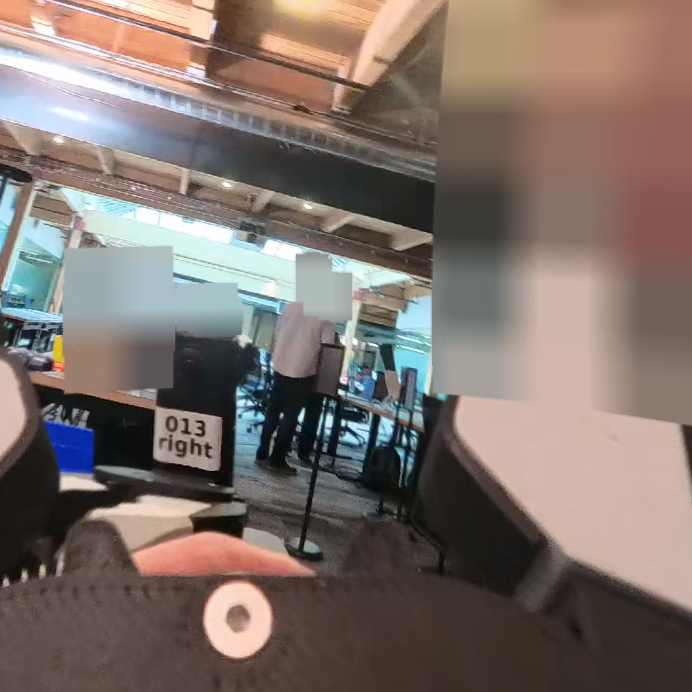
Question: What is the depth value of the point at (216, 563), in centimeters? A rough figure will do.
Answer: Close to 20cm.

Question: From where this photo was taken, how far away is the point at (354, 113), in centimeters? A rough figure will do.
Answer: Its depth is about 444cm.

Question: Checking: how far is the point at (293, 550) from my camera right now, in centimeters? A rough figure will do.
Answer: Approximately 326cm.

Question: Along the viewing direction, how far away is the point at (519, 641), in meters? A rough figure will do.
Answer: Around 0.06m.

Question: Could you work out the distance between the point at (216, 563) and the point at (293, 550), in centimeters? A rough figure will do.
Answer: Straight line: 322cm.

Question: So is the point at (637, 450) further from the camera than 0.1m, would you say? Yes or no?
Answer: no

